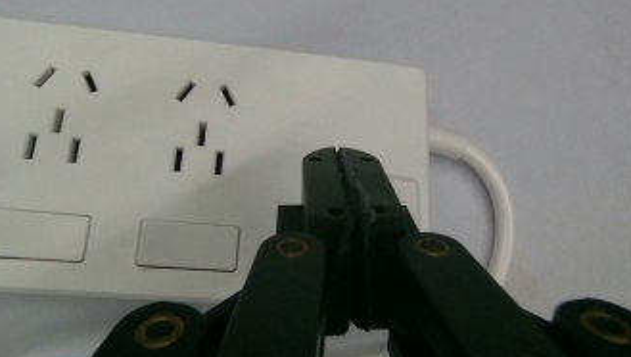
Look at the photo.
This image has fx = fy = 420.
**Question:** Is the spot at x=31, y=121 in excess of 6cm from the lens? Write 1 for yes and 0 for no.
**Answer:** 1

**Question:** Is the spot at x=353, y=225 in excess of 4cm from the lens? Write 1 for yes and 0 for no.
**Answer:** 1

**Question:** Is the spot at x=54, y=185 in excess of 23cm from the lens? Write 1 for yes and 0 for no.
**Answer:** 0

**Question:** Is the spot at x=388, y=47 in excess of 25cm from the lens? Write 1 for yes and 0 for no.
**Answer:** 0

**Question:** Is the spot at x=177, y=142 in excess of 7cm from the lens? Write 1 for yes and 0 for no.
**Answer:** 1

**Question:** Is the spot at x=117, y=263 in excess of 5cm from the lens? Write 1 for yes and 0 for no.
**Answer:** 1

